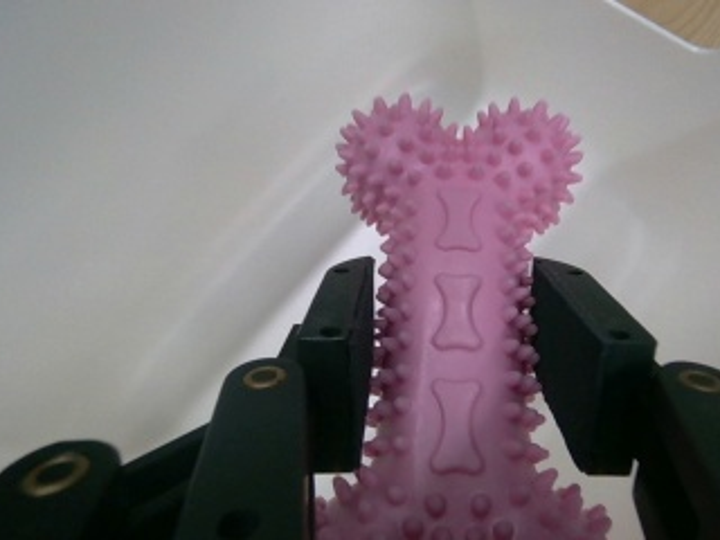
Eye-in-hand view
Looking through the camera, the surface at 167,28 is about 152 millimetres away.
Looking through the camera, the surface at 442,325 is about 86 millimetres away.
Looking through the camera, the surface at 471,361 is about 84 millimetres away.
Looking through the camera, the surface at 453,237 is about 91 millimetres away.
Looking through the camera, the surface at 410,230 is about 92 millimetres away.
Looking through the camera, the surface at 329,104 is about 227 millimetres away.
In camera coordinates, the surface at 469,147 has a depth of 95 millimetres.
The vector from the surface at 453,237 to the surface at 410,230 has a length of 8 millimetres.
